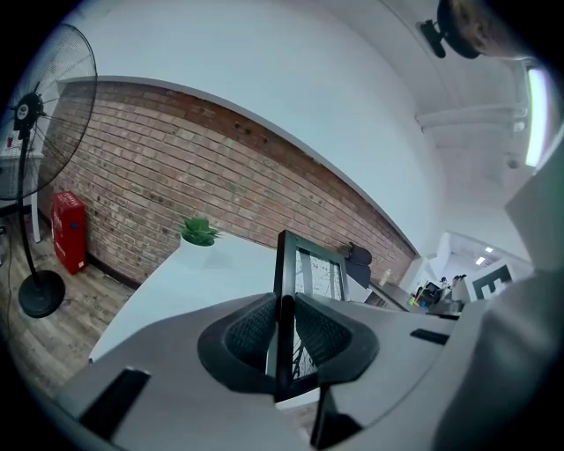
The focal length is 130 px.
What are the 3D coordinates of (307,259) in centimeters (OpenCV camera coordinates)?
(2.4, 3.4, 13.5)

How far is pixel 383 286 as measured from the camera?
1.308m

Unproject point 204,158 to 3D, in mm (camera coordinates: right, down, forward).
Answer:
(-458, -395, 657)

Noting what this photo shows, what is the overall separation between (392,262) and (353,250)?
1.187m

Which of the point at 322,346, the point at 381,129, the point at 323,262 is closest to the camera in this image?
the point at 322,346

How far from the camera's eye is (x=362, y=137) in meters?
0.770

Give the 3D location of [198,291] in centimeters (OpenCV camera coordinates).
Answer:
(-23.1, 17.3, 30.5)

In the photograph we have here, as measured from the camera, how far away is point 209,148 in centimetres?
64.8

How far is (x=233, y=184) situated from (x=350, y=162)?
770 mm

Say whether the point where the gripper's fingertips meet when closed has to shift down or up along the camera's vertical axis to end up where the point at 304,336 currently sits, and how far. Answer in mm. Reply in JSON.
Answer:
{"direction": "down", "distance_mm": 38}

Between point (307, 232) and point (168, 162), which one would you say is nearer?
point (168, 162)

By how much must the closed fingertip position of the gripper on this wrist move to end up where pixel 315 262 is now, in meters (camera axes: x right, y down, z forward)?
(0.026, -0.016, 0.029)

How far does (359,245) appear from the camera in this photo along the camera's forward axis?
1.209 meters

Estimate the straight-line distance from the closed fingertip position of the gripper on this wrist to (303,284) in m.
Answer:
0.018

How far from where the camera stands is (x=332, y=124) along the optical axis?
687 millimetres

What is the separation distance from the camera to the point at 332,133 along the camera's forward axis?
2.309 feet

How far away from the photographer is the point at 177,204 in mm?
672

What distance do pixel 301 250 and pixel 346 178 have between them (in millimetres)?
892

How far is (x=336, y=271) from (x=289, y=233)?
7.5cm

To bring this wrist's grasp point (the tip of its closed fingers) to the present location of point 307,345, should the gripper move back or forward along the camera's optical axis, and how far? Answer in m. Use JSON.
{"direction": "back", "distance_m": 0.026}

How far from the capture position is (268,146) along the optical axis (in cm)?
74.4

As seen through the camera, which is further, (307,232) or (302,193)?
(307,232)

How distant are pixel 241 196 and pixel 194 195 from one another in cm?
28.7

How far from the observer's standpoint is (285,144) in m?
0.769

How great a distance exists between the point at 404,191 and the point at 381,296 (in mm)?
1089

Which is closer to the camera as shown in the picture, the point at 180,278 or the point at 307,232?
the point at 180,278

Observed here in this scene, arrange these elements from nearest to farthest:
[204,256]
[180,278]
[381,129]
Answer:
[180,278] → [204,256] → [381,129]
